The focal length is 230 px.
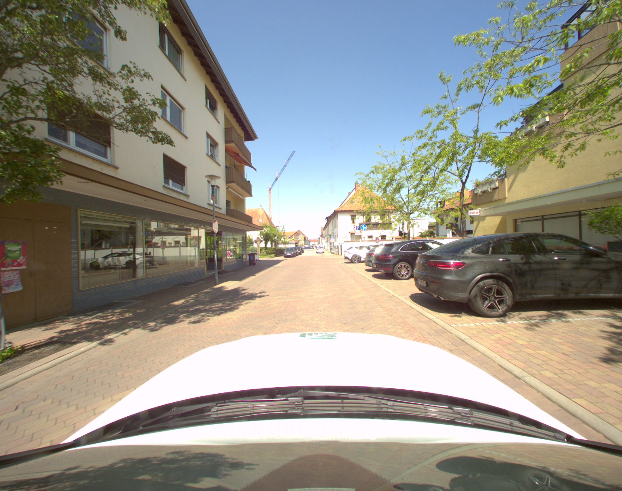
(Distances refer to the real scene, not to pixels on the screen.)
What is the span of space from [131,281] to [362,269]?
36.2ft

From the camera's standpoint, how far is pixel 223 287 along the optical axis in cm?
923

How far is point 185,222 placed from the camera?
11095 mm

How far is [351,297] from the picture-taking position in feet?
21.7

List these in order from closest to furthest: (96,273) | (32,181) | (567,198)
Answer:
(32,181)
(96,273)
(567,198)

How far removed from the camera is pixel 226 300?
7.04 meters

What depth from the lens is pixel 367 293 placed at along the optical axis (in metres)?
7.34

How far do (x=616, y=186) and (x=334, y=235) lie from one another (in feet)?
113

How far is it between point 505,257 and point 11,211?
390 inches

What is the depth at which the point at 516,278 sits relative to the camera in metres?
4.49

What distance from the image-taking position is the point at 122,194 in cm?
626

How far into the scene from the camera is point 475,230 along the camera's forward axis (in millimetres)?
19676

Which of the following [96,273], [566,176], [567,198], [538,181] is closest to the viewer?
[96,273]

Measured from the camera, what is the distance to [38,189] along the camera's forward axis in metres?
3.73

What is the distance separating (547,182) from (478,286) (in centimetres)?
1413

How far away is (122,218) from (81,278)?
2321 mm

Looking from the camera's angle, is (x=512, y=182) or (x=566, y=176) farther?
(x=512, y=182)

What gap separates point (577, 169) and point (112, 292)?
20597 mm

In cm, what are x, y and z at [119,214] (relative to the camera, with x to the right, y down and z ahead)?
(-616, -91, 731)

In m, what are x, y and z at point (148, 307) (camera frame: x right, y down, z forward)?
(-4.54, 1.69, 6.33)

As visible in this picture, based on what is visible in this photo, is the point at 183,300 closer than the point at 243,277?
Yes

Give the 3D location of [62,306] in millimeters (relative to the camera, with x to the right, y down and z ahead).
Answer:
(-6096, 1470, 5600)
